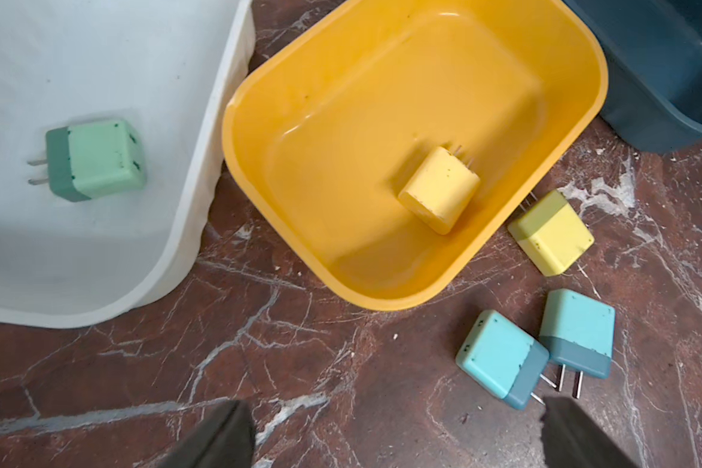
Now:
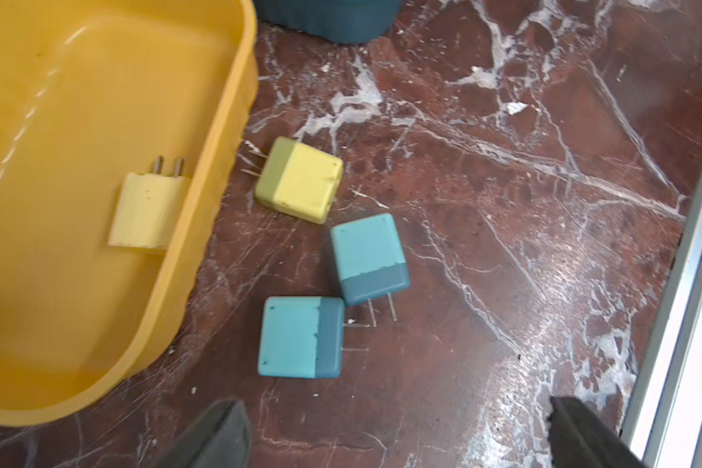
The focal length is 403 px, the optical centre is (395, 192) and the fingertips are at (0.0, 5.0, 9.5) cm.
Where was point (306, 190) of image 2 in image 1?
[560, 246]
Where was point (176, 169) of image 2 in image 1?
[470, 165]
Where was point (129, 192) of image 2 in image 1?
[435, 162]
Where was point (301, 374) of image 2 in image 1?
[494, 388]
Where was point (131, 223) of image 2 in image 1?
[428, 187]
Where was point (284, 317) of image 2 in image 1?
[500, 334]
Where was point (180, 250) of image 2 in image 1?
[482, 243]
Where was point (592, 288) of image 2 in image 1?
out of view
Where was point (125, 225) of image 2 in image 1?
[423, 185]
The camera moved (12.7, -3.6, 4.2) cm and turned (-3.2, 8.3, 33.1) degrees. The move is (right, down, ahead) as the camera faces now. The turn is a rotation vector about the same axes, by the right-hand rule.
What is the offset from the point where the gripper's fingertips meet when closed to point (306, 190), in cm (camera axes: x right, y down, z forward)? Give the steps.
Match in image 1: (560, 246)
Lens distortion: small
With the camera's turn undone = (560, 246) rotated by (3.2, -8.3, -33.1) degrees = (494, 144)
Parallax in x = 494 - 306 = 188 px
Pixels from centre = 494 - 395 = 99 px
Depth = (focal length × move right - pixels from centre × move ahead) / parallax = (403 × 12.7 - 99 × 4.2) / 188 = (5118.1 - 415.8) / 188 = 4702.3 / 188 = 25.0 cm
Right of the camera = (x - centre x) × depth / focal length = (306 - 395) × 25.0 / 403 = -5.5 cm
Down from the camera = (y - centre y) × depth / focal length = (190 - 192) × 25.0 / 403 = -0.1 cm
Offset = (right, down, depth) - fingertips = (-5.5, -0.1, 25.0) - (0.0, 5.0, 9.5) = (-5.5, -5.1, 15.5) cm
Is that point where the fingertips would close? no
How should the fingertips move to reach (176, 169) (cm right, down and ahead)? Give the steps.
Match in image 1: (470, 165)
Lens distortion: small
With the camera's turn undone = (470, 165) rotated by (3.2, -8.3, -33.1) degrees = (381, 124)
Parallax in x = 381 - 176 = 205 px
Pixels from centre = 381 - 395 = -14 px
Depth = (focal length × move right - pixels from centre × move ahead) / parallax = (403 × 12.7 - (-14) × 4.2) / 205 = (5118.1 - (-58.8)) / 205 = 5176.9 / 205 = 25.3 cm
Right of the camera ≈ -13.8 cm
Down from the camera ≈ -1.3 cm
Offset = (right, down, depth) - fingertips = (-13.8, -1.3, 25.3) - (0.0, 5.0, 9.5) = (-13.8, -6.3, 15.8) cm
Is that point where the fingertips would close? no
